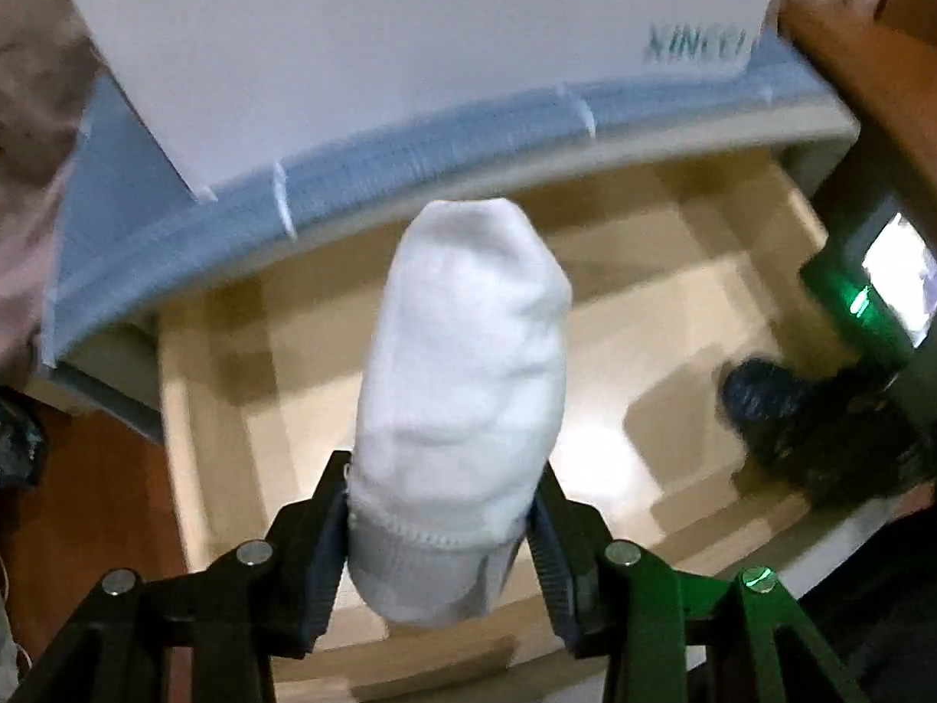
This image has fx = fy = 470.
For my lab report, what is the width of the white garment at (464, 376) (millimetres)? Return JSON.
Answer: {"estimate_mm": 42}
What's the distance from my viewpoint to the white garment at (464, 376) (millimetres)? Return JSON.
Answer: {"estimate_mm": 88}
